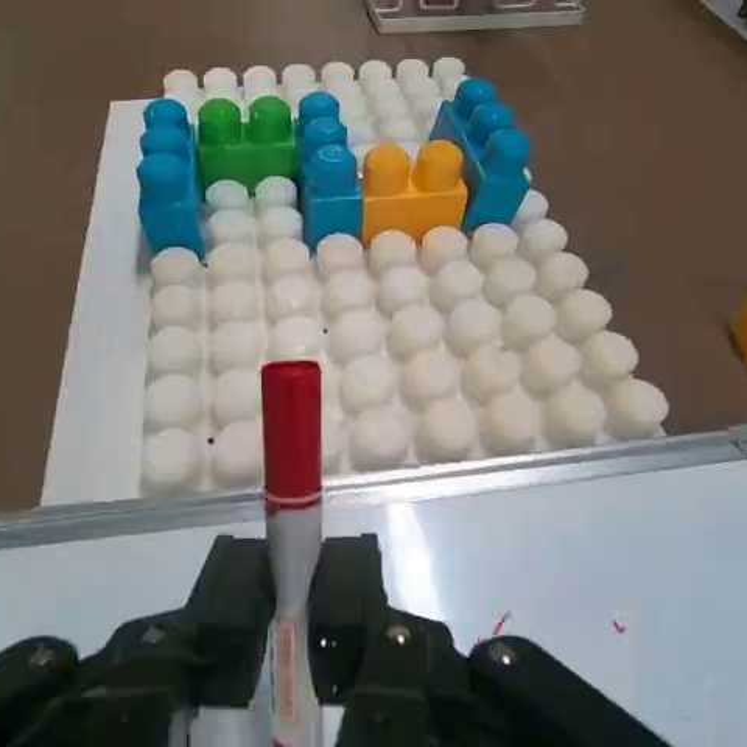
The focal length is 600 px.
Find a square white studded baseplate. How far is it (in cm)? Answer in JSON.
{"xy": [411, 400], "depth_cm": 29.0}
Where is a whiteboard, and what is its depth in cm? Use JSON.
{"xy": [674, 584], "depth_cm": 24.3}
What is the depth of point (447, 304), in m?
0.332
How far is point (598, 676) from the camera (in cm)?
22.2
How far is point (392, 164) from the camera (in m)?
0.339
